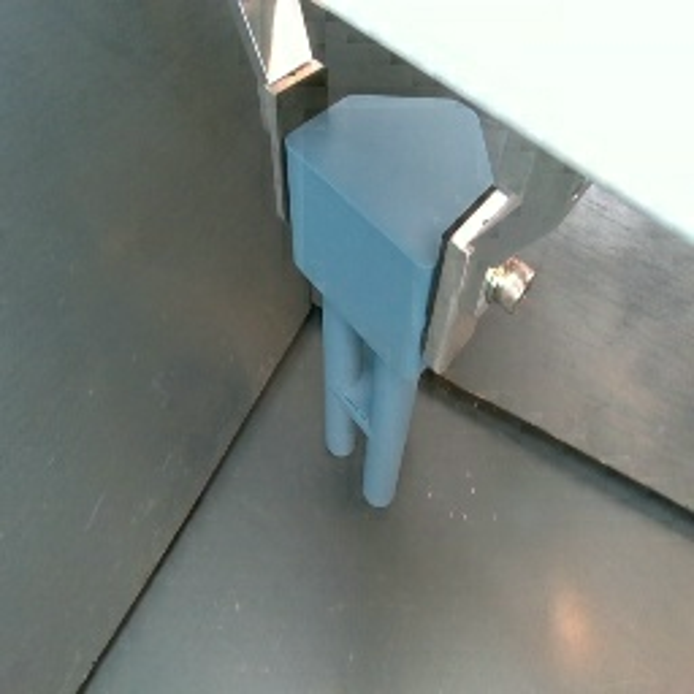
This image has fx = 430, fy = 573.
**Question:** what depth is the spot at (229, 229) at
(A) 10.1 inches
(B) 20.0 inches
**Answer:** (A) 10.1 inches

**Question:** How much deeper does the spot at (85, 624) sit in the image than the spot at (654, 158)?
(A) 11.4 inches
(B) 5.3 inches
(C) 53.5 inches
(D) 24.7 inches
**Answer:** (B) 5.3 inches

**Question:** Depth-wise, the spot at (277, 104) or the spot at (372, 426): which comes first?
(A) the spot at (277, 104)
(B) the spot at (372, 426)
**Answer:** (A) the spot at (277, 104)

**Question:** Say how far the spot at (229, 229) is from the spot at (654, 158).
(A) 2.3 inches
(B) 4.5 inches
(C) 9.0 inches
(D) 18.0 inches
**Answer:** (C) 9.0 inches

